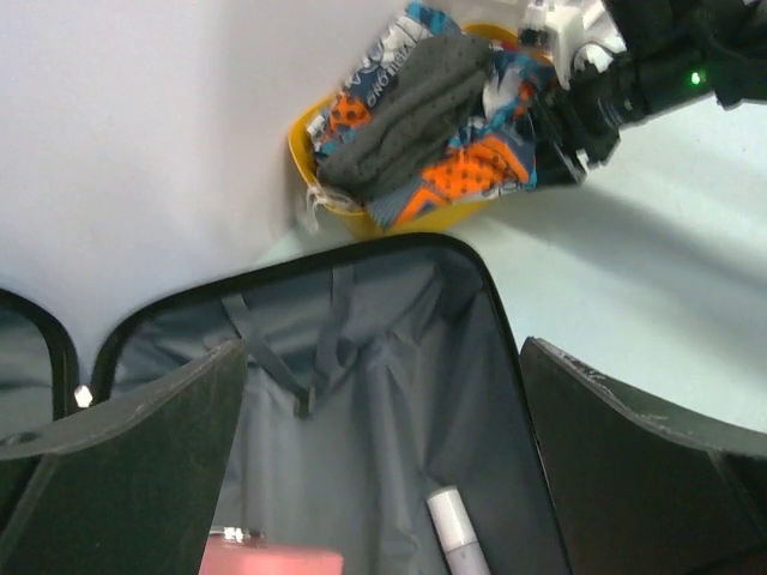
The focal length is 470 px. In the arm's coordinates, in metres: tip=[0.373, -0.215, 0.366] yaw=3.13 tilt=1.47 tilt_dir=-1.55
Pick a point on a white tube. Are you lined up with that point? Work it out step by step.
White tube: at (456, 534)
Where the gripper would land, going straight down: (485, 504)
Gap right in the picture ≈ -0.028 m
Gap up in the picture ≈ -0.022 m
Picture right, in the arm's axes = (cos(yaw), sin(yaw)) = (cos(3.13), sin(3.13)) = (-1.000, 0.012)
Picture up, in the arm's axes = (-sin(yaw), cos(yaw)) = (-0.012, -1.000)
Move = gap right * picture right + gap up * picture up = -0.028 * (-1.000, 0.012) + (-0.022) * (-0.012, -1.000) = (0.028, 0.022) m
Goal = tip + move = (0.373, -0.215) + (0.028, 0.022) = (0.401, -0.193) m
Distance to move = sqrt(0.028^2 + 0.022^2) = 0.036 m
Lined up (within 0.02 m)? 0.036 >= 0.02, so no
